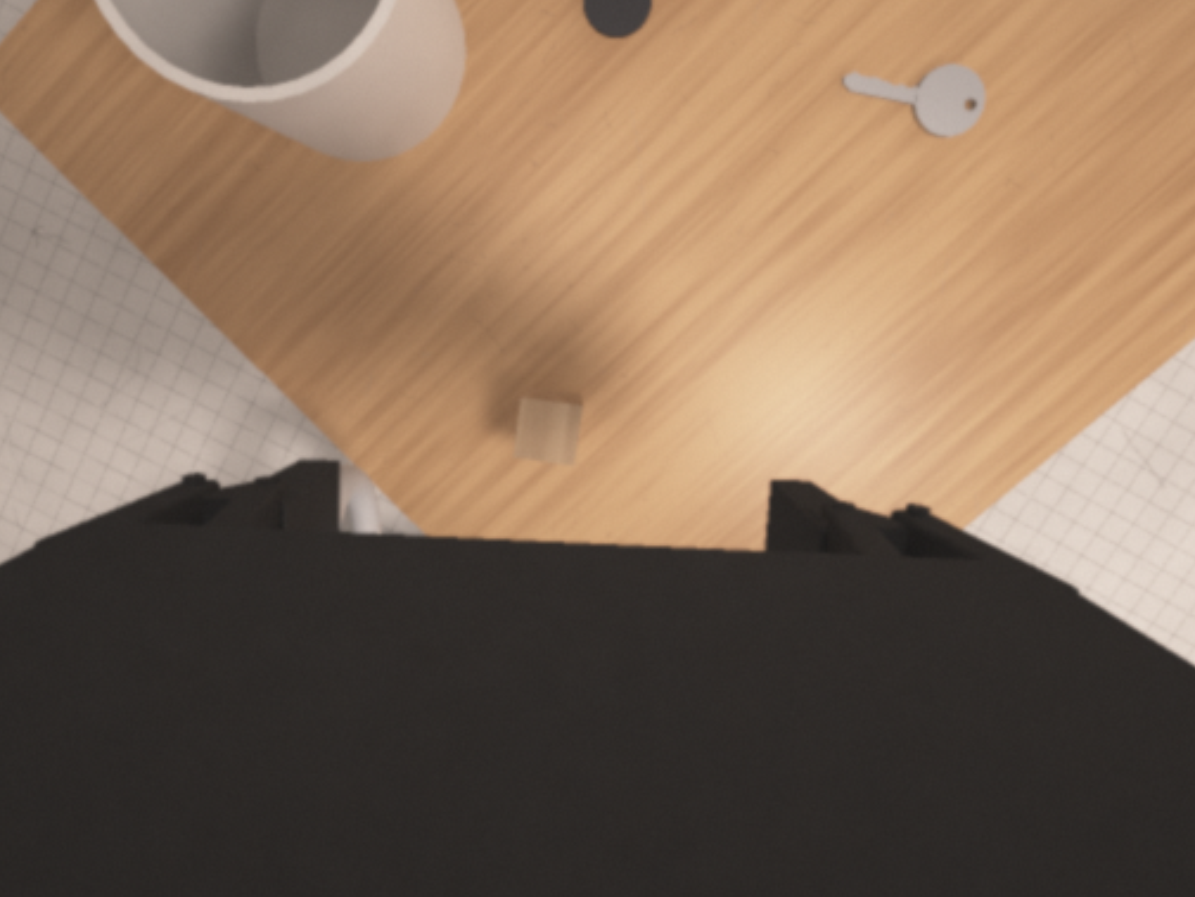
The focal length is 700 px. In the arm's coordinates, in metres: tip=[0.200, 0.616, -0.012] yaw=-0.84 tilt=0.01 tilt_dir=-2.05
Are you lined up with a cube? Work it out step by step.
Cube: pixel (548, 425)
Spot straight below the gripper: (554, 448)
Error right in the picture ≈ -0.003 m
Error up in the picture ≈ 0.008 m
Picture right, in the arm's axes = (cos(yaw), sin(yaw)) = (cos(-0.84), sin(-0.84)) = (0.667, -0.745)
Picture up, in the arm's axes = (-sin(yaw), cos(yaw)) = (0.745, 0.667)
Move = error right · picture right + error up · picture up = -0.003 · (0.667, -0.745) + 0.008 · (0.745, 0.667) = (0.004, 0.008) m
Target = tip + move = (0.200, 0.616) + (0.004, 0.008) = (0.204, 0.624) m
Length of the move = √(0.004² + 0.008²) = 0.009 m
Lined up (within 0.02 m)? 0.009 < 0.02, so yes
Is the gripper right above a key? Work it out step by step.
Key: pixel (930, 98)
Spot straight below the gripper: (554, 448)
Error right in the picture ≈ 0.120 m
Error up in the picture ≈ 0.120 m
Picture right, in the arm's axes = (cos(yaw), sin(yaw)) = (cos(-0.84), sin(-0.84)) = (0.667, -0.745)
Picture up, in the arm's axes = (-sin(yaw), cos(yaw)) = (0.745, 0.667)
Move = error right · picture right + error up · picture up = 0.120 · (0.667, -0.745) + 0.120 · (0.745, 0.667) = (0.169, -0.009) m
Target = tip + move = (0.200, 0.616) + (0.169, -0.009) = (0.369, 0.607) m
Length of the move = √(0.169² + (-0.009)²) = 0.169 m
Lined up (within 0.02 m)? 0.169 ≥ 0.02, so no
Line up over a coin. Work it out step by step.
Coin: pixel (617, 1)
Spot straight below the gripper: (554, 448)
Error right in the picture ≈ 0.015 m
Error up in the picture ≈ 0.147 m
Picture right, in the arm's axes = (cos(yaw), sin(yaw)) = (cos(-0.84), sin(-0.84)) = (0.667, -0.745)
Picture up, in the arm's axes = (-sin(yaw), cos(yaw)) = (0.745, 0.667)
Move = error right · picture right + error up · picture up = 0.015 · (0.667, -0.745) + 0.147 · (0.745, 0.667) = (0.120, 0.087) m
Target = tip + move = (0.200, 0.616) + (0.120, 0.087) = (0.320, 0.703) m
Length of the move = √(0.120² + 0.087²) = 0.148 m
Lined up before the move (within 0.02 m)? 0.148 ≥ 0.02, so no
